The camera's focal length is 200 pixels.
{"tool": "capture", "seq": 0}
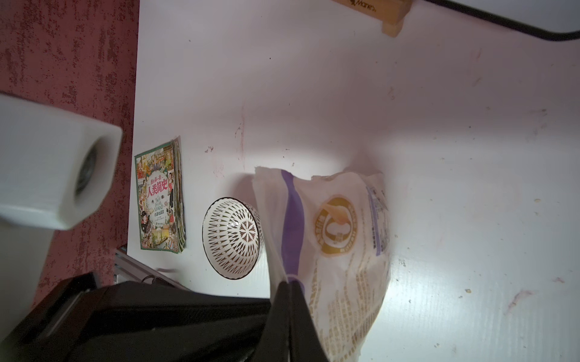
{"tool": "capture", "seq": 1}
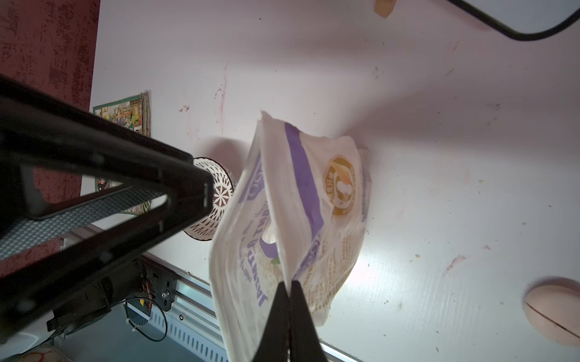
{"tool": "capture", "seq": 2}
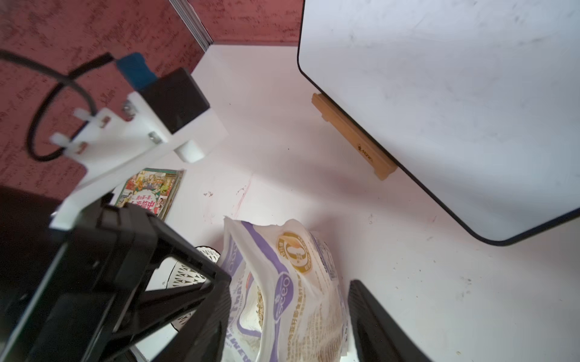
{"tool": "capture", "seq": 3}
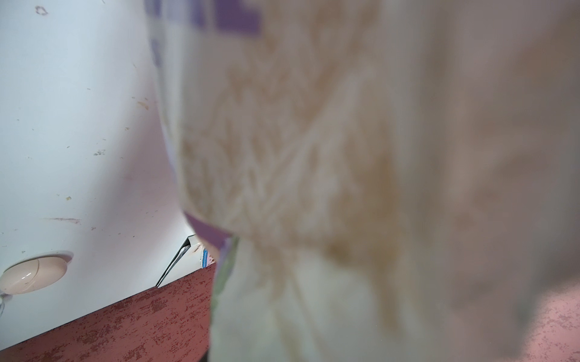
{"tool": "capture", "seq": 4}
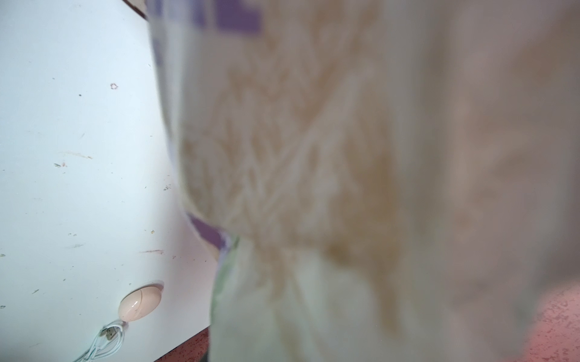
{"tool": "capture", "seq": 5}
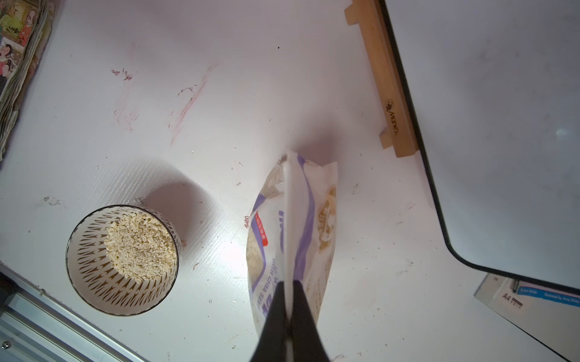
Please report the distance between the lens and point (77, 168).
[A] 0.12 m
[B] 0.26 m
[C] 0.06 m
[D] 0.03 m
[B] 0.26 m
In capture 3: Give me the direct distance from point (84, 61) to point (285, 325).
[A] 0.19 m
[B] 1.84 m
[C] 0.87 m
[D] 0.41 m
[A] 0.19 m
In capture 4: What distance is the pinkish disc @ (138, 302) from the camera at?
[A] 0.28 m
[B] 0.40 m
[A] 0.28 m
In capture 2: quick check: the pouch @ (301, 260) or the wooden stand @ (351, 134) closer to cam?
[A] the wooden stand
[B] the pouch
[B] the pouch
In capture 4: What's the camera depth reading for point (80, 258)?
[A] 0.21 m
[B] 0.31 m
[A] 0.21 m
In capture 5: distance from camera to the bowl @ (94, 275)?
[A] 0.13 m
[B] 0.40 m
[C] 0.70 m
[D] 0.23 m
[D] 0.23 m
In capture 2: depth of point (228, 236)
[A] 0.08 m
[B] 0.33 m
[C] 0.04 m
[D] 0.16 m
[D] 0.16 m
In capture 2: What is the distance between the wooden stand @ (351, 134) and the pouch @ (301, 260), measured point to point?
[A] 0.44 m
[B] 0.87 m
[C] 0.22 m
[C] 0.22 m
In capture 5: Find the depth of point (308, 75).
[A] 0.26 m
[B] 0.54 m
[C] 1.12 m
[A] 0.26 m
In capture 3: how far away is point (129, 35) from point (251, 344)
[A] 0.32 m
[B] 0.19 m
[B] 0.19 m
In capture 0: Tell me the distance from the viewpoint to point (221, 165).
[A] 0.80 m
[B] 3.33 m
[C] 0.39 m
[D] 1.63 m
[C] 0.39 m
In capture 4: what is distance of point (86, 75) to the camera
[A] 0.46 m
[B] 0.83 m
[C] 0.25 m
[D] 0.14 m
[D] 0.14 m
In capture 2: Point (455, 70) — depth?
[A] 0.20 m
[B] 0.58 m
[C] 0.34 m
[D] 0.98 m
[A] 0.20 m
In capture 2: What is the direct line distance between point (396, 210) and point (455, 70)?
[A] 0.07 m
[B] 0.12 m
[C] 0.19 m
[C] 0.19 m
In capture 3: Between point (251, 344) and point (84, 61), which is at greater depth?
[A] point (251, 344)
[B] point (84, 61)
[B] point (84, 61)
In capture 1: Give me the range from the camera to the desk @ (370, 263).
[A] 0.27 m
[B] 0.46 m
[A] 0.27 m
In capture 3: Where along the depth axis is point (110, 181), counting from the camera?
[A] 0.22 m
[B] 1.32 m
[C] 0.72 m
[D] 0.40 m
[A] 0.22 m
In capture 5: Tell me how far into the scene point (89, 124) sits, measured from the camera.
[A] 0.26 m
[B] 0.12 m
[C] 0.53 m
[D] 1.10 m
[A] 0.26 m
